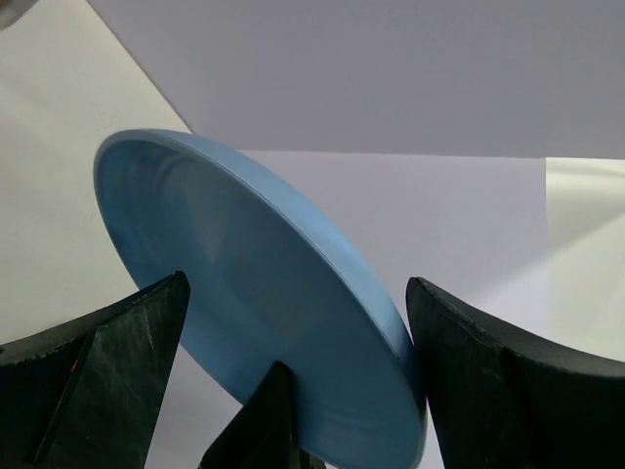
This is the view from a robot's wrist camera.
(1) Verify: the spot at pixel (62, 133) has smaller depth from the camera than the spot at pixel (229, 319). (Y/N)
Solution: N
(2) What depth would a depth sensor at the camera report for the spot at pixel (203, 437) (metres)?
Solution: Around 0.836 metres.
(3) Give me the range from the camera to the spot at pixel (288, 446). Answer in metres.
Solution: 0.232 metres from the camera.
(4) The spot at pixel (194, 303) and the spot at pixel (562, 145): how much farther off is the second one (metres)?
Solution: 0.586 metres, approximately.
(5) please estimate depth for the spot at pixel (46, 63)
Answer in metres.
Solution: Somewhere near 0.577 metres.
